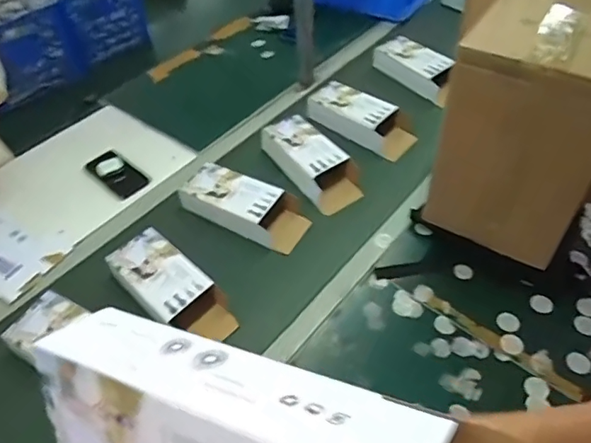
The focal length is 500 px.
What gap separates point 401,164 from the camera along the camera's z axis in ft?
3.660

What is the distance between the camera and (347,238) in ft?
3.314

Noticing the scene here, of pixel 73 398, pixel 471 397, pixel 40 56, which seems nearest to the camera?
pixel 73 398

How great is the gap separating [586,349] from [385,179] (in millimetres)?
487

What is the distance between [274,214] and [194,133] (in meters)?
0.595

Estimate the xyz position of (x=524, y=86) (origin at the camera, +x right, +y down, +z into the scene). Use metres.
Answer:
(0.291, -0.171, 0.633)

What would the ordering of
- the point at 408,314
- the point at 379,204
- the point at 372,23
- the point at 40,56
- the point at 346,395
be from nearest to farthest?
the point at 346,395, the point at 408,314, the point at 379,204, the point at 372,23, the point at 40,56

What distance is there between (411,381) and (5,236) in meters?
0.800

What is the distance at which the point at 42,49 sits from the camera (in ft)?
7.711

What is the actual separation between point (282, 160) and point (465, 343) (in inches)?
19.81

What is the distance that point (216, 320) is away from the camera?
828 millimetres

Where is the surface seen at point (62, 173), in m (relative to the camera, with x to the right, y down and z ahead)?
(-0.502, -0.105, 1.089)

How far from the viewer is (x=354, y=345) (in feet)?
2.657

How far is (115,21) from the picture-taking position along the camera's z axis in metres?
2.475

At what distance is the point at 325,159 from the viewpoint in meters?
1.003

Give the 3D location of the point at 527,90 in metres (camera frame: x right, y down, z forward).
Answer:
(0.298, -0.168, 0.638)

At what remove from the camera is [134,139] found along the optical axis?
1142 millimetres

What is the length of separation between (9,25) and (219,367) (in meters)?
2.358

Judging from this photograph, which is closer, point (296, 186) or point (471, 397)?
point (471, 397)

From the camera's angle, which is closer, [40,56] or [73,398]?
[73,398]

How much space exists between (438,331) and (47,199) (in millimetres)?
816

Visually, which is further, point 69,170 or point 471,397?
point 69,170

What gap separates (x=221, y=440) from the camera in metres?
0.210
